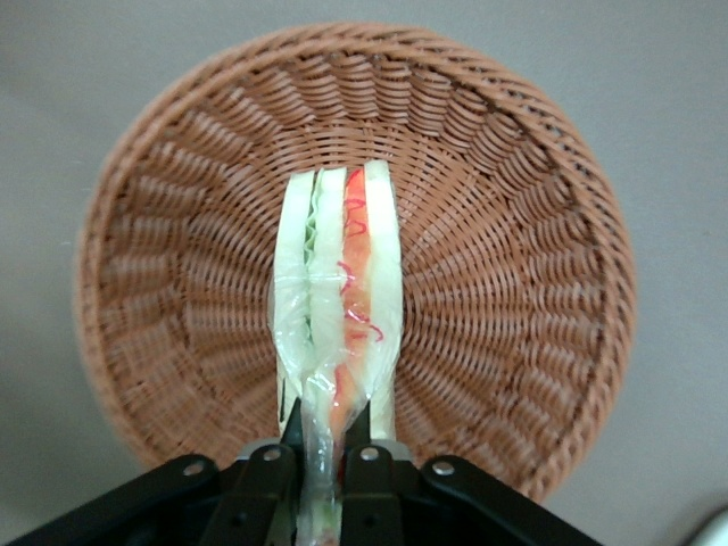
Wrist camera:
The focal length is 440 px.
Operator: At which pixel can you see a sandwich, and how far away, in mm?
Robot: <339, 296>, 160 mm
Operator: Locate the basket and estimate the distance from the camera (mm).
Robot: <512, 228>, 260 mm
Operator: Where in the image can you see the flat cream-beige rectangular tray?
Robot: no flat cream-beige rectangular tray visible
